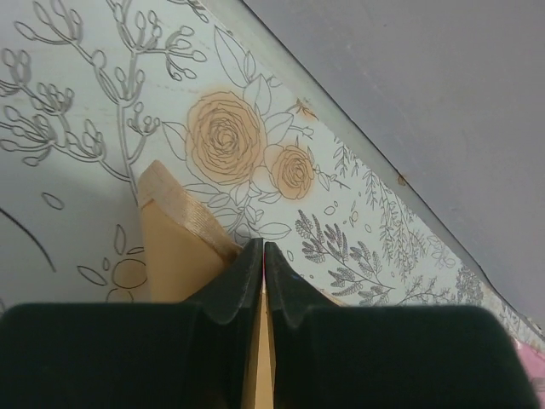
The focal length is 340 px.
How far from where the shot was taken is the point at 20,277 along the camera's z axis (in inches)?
3.93

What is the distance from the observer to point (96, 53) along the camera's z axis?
108 mm

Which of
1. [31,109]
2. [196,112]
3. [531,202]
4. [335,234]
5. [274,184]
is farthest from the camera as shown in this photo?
[531,202]

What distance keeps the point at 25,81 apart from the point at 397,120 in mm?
183

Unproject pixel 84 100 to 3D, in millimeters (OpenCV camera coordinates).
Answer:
(-59, -35, 107)

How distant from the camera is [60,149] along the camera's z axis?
0.10 metres

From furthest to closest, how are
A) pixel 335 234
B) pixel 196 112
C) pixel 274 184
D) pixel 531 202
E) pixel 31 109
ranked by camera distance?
pixel 531 202
pixel 335 234
pixel 274 184
pixel 196 112
pixel 31 109

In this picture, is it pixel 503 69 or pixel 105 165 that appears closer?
pixel 105 165

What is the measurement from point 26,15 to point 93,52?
0.060ft

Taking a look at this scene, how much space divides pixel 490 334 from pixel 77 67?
0.405 ft

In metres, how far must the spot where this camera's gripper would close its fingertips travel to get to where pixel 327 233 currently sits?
0.05

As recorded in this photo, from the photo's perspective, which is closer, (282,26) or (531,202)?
(282,26)

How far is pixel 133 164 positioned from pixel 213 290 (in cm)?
5.8

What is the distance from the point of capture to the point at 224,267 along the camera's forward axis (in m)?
0.13

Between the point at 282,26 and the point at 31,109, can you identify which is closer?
the point at 31,109

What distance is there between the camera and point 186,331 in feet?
0.13

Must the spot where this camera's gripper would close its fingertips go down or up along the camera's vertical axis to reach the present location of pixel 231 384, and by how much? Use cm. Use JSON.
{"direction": "down", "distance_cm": 1.8}

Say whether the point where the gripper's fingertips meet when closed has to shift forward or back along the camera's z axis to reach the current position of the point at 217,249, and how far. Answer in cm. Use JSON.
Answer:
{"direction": "back", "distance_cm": 2.1}

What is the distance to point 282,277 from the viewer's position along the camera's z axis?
10.0 centimetres

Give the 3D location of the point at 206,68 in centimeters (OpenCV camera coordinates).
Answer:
(-2.4, -5.5, 13.3)

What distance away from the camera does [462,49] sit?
0.14 m

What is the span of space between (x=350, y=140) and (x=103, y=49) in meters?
0.15

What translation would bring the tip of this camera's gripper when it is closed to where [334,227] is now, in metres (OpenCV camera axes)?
(0.040, -0.007, 0.039)

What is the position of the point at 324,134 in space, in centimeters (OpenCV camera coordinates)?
(3.1, -3.9, 17.8)

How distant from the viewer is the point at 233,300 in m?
0.08

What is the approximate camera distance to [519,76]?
138 mm

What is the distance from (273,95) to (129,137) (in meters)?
0.07
